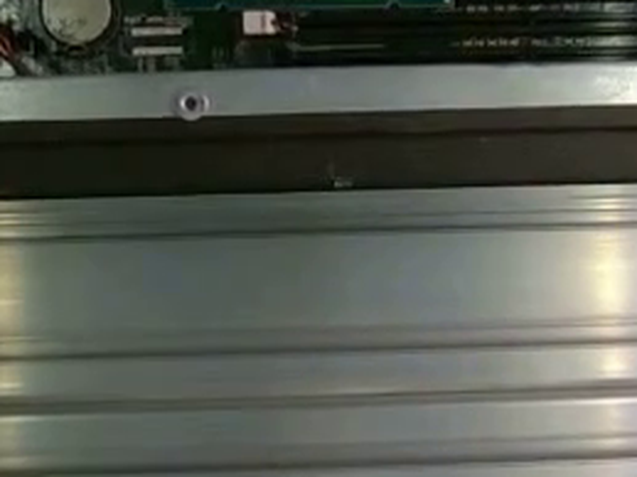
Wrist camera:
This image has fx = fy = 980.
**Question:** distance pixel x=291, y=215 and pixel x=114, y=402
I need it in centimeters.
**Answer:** 8.9 centimetres

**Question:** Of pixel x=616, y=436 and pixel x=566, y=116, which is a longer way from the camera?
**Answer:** pixel x=616, y=436

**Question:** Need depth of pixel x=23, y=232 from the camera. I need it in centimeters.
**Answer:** 33.9 centimetres

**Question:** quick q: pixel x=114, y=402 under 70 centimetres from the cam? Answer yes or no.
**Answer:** yes

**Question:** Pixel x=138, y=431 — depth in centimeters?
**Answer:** 33.9 centimetres

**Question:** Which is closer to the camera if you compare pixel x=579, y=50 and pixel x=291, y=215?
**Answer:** pixel x=579, y=50

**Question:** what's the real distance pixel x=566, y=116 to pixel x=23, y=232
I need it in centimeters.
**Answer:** 23.7 centimetres

